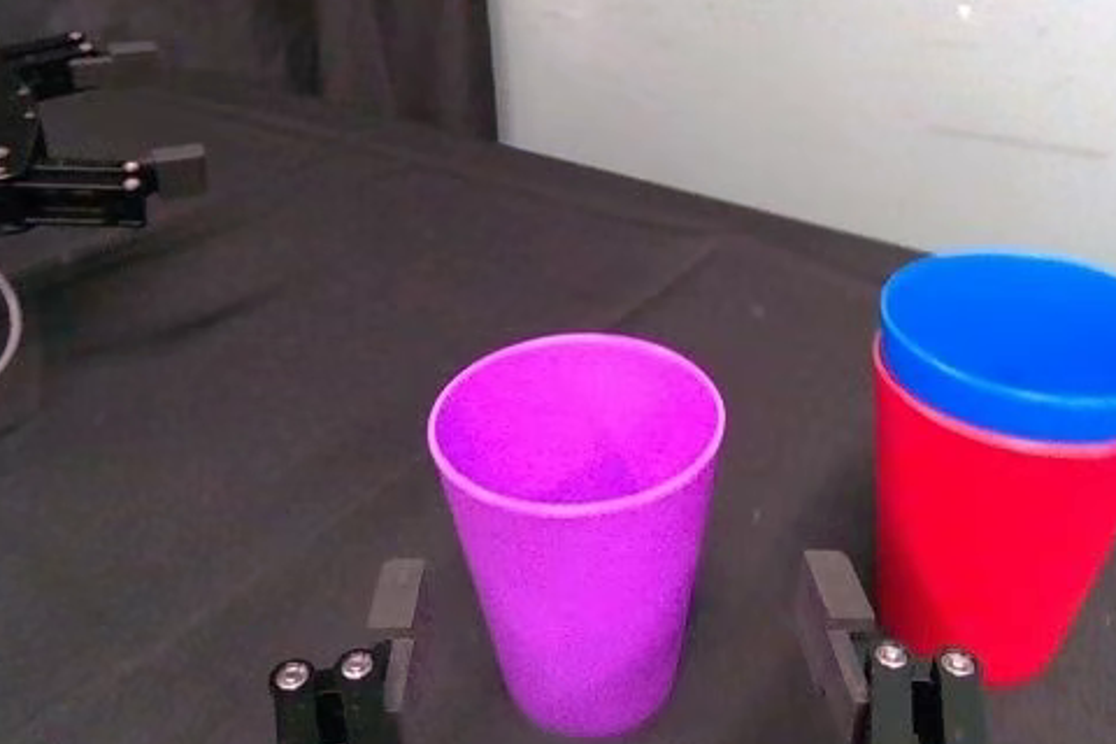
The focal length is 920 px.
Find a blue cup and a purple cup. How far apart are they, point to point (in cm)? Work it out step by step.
Blue cup: pixel (1028, 347), depth ≈ 23.2 cm
Purple cup: pixel (575, 442), depth ≈ 23.7 cm
Offset across the image ≈ 11.8 cm
Depth offset = 23.7 - 23.2 = 0.5 cm
Distance = √(offset across the image² + depth offset²) = √(11.8² + 0.5²) = 11.8 cm
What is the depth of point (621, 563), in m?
0.18
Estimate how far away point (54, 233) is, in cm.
50.7
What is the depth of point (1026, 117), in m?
0.65
